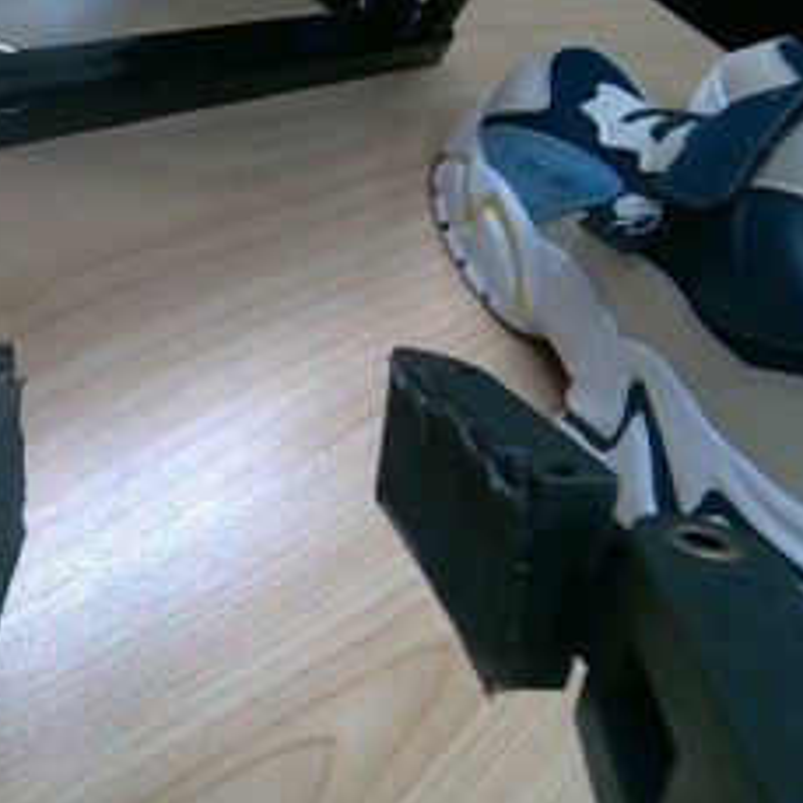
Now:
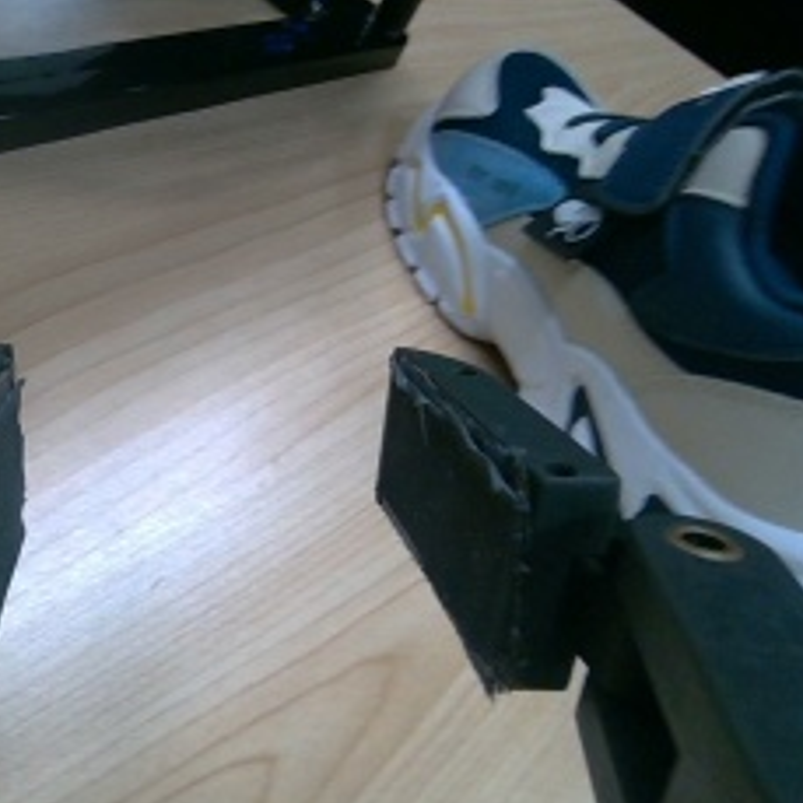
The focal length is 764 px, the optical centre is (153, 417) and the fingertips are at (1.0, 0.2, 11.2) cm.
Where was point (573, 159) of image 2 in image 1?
[632, 153]
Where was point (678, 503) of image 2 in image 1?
[741, 499]
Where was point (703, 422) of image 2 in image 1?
[767, 417]
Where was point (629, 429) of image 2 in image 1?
[689, 424]
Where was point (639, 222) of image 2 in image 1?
[703, 216]
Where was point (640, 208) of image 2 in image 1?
[705, 201]
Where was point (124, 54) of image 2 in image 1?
[173, 43]
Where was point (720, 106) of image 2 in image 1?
[791, 99]
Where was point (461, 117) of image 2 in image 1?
[513, 112]
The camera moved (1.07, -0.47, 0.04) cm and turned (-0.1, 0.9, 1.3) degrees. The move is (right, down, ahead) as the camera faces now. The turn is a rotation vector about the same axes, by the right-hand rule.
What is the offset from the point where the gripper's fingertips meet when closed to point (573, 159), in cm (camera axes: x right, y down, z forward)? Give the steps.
Same point in image 1: (632, 153)
Lens distortion: small
Corrected for the turn = (632, 153) rotated by (0.1, -0.9, -1.3) degrees = (610, 143)
Disparity in x = 610 − 573 = 37 px
Pixels from centre = 610 − 153 = 457 px
Depth = (focal length × move right − pixels from centre × move ahead) / disparity = (764 × 1.07 − 457 × 0.04) / 37 = (817.48 − 18.28) / 37 = 799.2 / 37 = 21.6 cm
Right of the camera ≈ 12.0 cm
Down from the camera ≈ -7.4 cm
From the fingertips = (right, down, depth) − fingertips = (12.0, -7.4, 21.6) − (1.0, 0.2, 11.2) = (11.0, -7.6, 10.4) cm
Between the fingers? no
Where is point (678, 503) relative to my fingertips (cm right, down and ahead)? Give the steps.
Same point in image 1: (741, 499)
Lens distortion: small
Corrected for the turn = (741, 499) rotated by (0.1, -0.9, -1.3) degrees = (724, 484)
Disparity in x = 724 − 678 = 46 px
Pixels from centre = 724 − 153 = 571 px
Depth = (focal length × move right − pixels from centre × move ahead) / disparity = (764 × 1.07 − 571 × 0.04) / 46 = (817.48 − 22.84) / 46 = 794.64 / 46 = 17.3 cm
Right of the camera = (x − centre x) × depth / focal length = (678 − 153) × 17.3 / 764 = 11.9 cm
Down from the camera = (y − centre y) × depth / focal length = (503 − 417) × 17.3 / 764 = 1.9 cm
From the fingertips = (right, down, depth) − fingertips = (11.9, 1.9, 17.3) − (1.0, 0.2, 11.2) = (10.9, 1.7, 6.1) cm
Between the fingers? no
